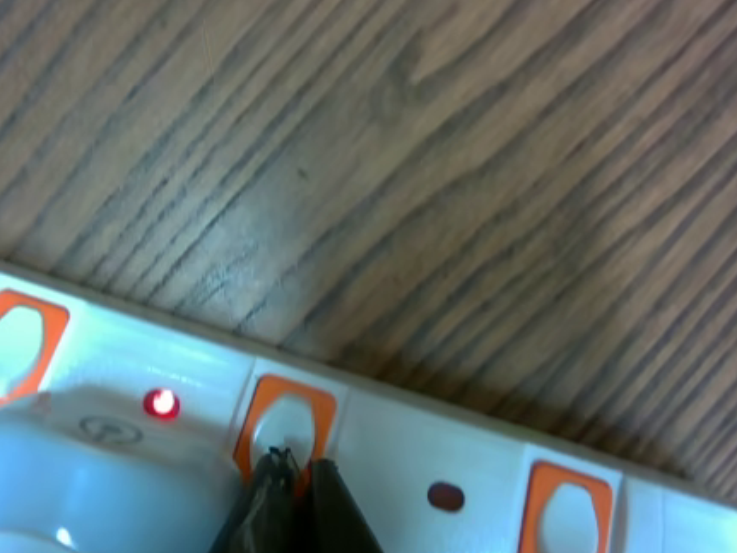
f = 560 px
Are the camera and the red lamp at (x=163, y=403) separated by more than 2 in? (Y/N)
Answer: Y
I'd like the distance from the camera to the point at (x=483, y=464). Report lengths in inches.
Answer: approximately 4.2 in
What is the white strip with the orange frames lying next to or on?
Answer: A brown wood-grain surface
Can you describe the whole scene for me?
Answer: A white strip with orange-framed switches runs diagonally across the lower part of the view, against a brown surface with dark wood grain. One small red light is glowing, while another indicator farther right is dark. A dark gripper tip reaches in from the bottom near the middle switch, and a rounded white object sits at the lower left.
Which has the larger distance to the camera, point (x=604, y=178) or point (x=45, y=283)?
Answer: point (x=604, y=178)
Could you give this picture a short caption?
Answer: White switch panel on a wooden surface
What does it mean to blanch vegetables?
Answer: Boil briefly, then chill in ice water
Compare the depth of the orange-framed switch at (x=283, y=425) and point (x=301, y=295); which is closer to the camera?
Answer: the orange-framed switch at (x=283, y=425)
